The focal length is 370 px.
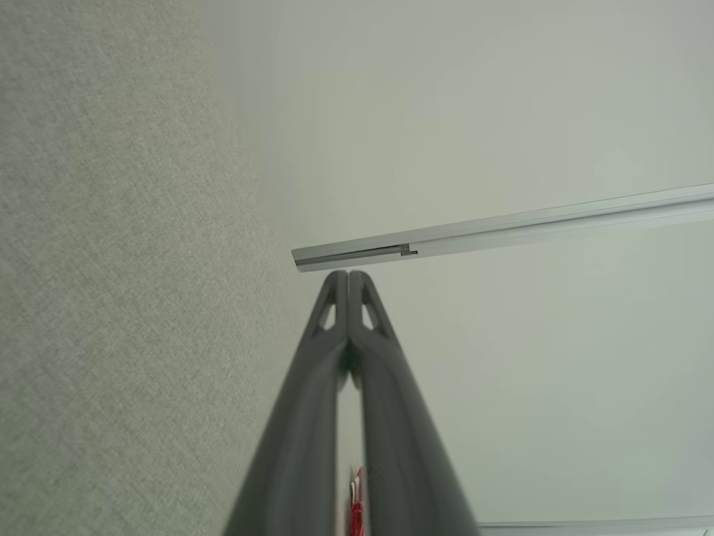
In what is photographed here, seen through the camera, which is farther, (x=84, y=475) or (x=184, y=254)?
(x=184, y=254)

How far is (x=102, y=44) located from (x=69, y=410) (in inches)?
7.47

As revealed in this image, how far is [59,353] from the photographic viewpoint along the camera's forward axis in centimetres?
14.9

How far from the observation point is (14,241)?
13.7 cm

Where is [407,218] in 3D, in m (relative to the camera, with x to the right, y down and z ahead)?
(0.101, -0.100, 0.725)

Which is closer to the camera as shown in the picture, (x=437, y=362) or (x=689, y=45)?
(x=689, y=45)

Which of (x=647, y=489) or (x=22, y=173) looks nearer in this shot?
(x=22, y=173)

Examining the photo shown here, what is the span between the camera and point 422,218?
72.3 centimetres

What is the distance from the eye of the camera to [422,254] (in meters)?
0.758

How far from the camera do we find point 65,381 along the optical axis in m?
0.150

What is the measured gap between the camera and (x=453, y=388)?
92.1 cm

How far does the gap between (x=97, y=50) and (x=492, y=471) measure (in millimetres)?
1224

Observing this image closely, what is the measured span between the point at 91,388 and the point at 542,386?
37.62 inches

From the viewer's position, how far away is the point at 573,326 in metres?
0.801

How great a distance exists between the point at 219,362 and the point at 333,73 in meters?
0.545

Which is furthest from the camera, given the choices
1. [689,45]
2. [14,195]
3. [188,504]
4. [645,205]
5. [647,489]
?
[647,489]

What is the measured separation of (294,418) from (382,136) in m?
0.653

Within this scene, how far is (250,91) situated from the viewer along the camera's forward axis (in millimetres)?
639

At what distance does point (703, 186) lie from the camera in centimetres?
64.9

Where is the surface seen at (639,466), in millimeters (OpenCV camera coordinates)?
(774, 544, 969)

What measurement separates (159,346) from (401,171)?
22.29 inches

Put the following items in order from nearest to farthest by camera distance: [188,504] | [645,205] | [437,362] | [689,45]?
[188,504] < [689,45] < [645,205] < [437,362]

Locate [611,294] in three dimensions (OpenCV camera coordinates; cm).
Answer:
(53.9, 5.6, 75.7)
